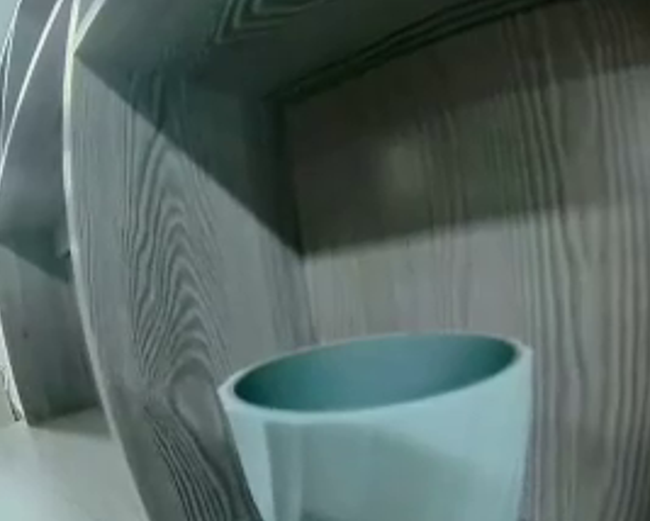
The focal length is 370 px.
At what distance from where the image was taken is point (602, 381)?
123 millimetres

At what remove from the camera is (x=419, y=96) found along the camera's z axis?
18.0 cm

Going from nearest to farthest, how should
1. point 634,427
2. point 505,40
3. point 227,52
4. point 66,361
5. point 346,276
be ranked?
point 634,427 < point 505,40 < point 227,52 < point 346,276 < point 66,361

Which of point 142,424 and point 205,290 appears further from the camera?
point 205,290

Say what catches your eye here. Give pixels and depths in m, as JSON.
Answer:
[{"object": "shelf", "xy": [585, 244], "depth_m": 0.131}]

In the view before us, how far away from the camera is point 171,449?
0.156 metres

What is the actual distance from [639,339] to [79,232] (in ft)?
0.780

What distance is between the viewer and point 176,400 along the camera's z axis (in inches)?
6.46

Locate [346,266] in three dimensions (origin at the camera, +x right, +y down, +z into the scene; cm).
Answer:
(1.2, 0.3, 21.4)

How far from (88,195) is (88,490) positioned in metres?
0.297

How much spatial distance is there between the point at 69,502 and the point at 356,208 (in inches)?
13.96

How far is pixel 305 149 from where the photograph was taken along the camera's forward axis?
0.230m

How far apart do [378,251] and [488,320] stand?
70 millimetres

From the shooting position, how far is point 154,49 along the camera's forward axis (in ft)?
0.537

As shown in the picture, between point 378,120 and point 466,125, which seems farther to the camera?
point 378,120

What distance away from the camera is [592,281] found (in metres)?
0.128

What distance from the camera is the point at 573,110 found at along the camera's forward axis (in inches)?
5.23

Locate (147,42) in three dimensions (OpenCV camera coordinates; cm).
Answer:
(-8.1, -9.9, 15.7)
